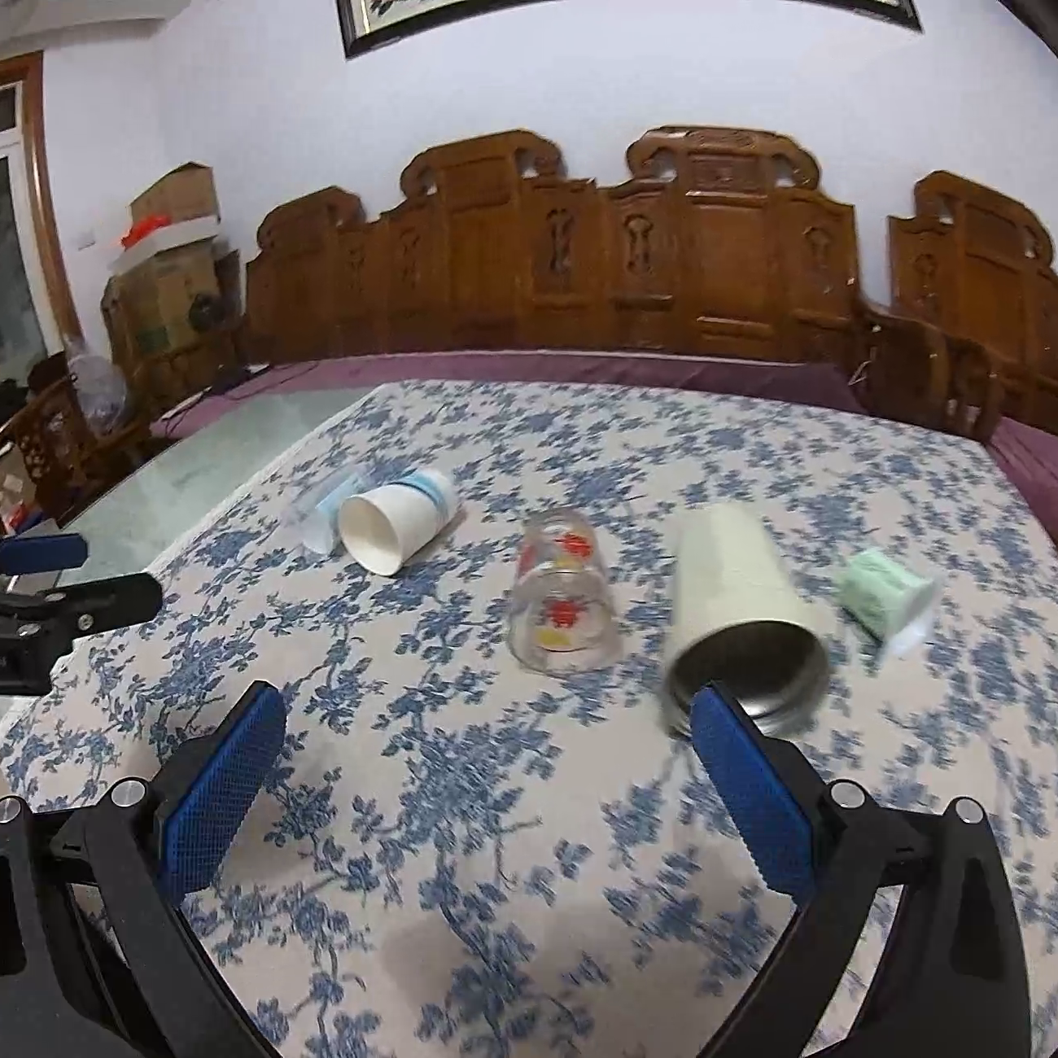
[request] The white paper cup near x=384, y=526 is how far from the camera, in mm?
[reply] Estimated at 385 millimeters.
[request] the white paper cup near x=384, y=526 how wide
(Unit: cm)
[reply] Somewhere near 5.9 centimeters.
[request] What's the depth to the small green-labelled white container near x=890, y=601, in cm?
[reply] 23.8 centimeters or so.
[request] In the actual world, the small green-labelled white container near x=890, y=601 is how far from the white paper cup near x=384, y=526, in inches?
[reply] Around 14.4 inches.
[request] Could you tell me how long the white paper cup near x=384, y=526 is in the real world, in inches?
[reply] I'd put the white paper cup near x=384, y=526 at 4.1 inches.
